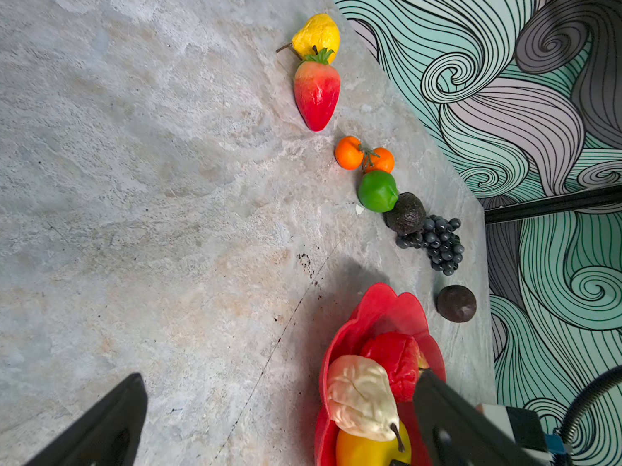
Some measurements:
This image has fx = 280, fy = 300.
**If the camera had to dodge the dark fruit at (406, 218), which way should it dodge, right or left?**
left

**To close up the packing gap between the gripper and the yellow fruit at (317, 34), which direction should the yellow fruit at (317, 34) be pushed, as seen from the camera, right or left?**
left

